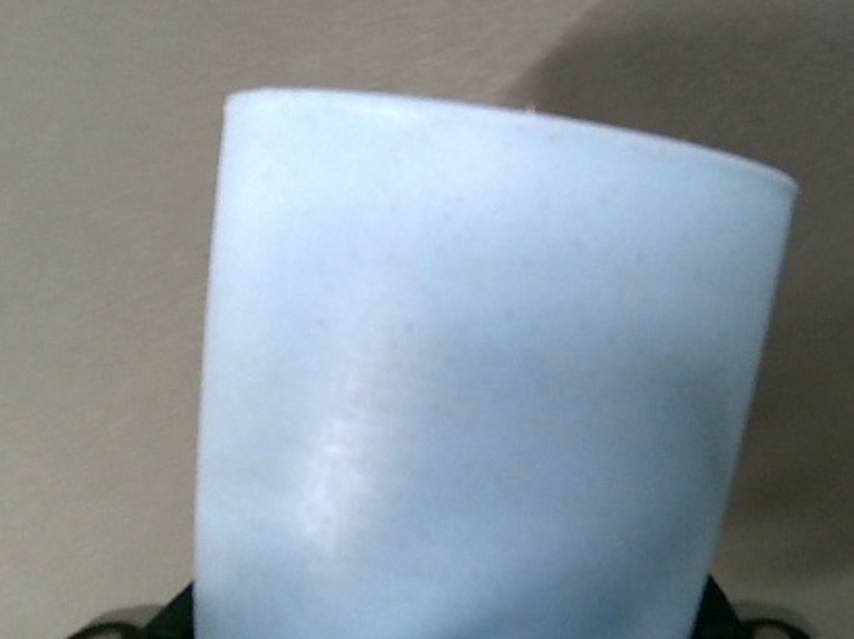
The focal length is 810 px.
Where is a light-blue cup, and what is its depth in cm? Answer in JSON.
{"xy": [486, 319], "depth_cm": 7.8}
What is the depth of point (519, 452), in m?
0.083
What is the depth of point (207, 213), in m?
0.202
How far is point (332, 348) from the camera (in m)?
0.082
